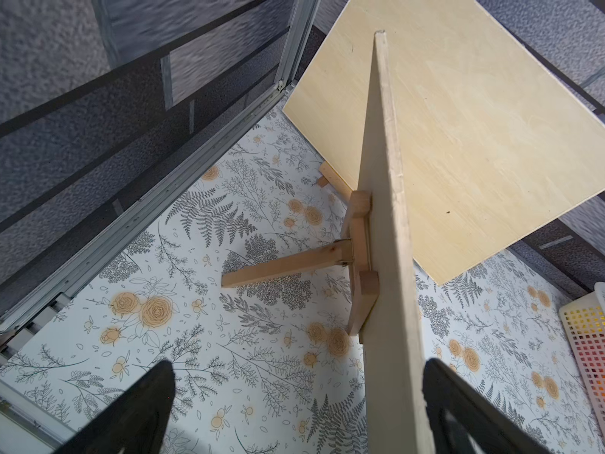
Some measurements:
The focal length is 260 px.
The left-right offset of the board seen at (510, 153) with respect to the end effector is 31 centimeters right.
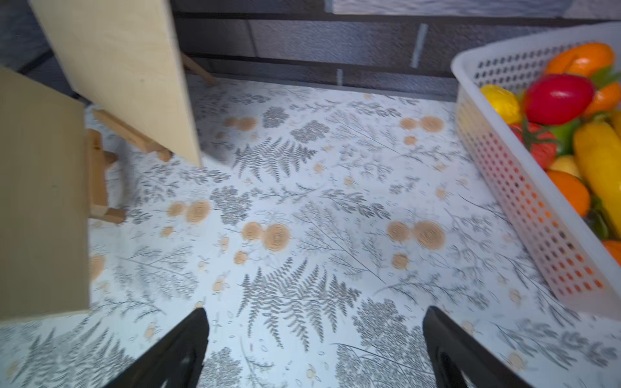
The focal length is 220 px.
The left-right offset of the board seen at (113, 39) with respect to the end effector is 28 centimeters left.
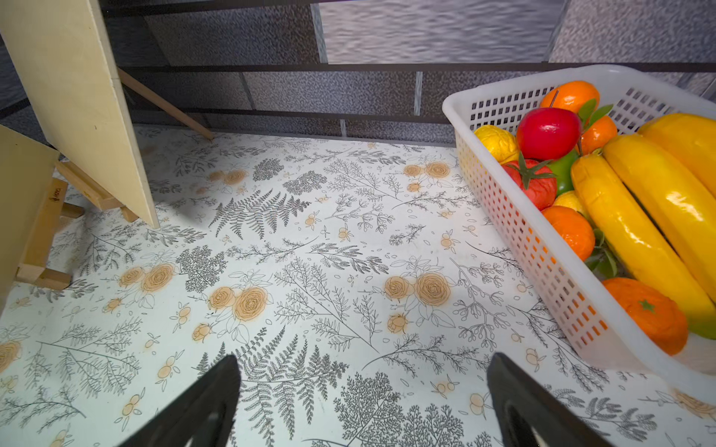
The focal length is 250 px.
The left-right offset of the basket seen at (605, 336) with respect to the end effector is 18 centimeters right.
